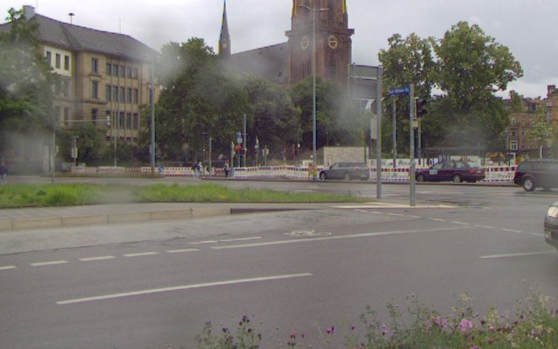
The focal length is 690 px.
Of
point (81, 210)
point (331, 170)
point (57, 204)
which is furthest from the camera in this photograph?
point (331, 170)

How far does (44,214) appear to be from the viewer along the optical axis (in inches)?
559

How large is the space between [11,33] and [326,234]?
194 feet

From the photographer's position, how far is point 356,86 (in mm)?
27762

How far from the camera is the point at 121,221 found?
49.1 ft

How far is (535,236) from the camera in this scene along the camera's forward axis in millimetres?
11614

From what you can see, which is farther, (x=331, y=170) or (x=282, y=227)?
(x=331, y=170)

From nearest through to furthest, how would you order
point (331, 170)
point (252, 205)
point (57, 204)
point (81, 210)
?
point (81, 210) < point (57, 204) < point (252, 205) < point (331, 170)

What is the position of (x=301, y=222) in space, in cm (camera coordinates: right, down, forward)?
(43, 90, 1366)

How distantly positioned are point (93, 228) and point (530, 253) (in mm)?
9117

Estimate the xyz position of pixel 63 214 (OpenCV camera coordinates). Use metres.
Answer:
(-4.55, 0.80, 14.38)

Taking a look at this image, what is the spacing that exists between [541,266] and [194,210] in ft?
29.3

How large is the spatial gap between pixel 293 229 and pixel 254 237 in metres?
1.40

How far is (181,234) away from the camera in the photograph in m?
12.0

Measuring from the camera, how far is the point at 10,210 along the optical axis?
1446 cm

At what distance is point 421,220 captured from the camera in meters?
13.9

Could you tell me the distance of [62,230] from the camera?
14326 mm

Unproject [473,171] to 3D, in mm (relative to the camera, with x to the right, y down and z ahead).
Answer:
(11798, -224, 42256)

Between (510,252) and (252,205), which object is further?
(252,205)

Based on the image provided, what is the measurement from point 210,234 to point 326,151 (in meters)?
51.9

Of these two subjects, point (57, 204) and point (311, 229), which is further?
point (57, 204)

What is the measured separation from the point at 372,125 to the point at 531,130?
25440mm

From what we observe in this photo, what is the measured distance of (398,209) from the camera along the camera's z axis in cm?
1589
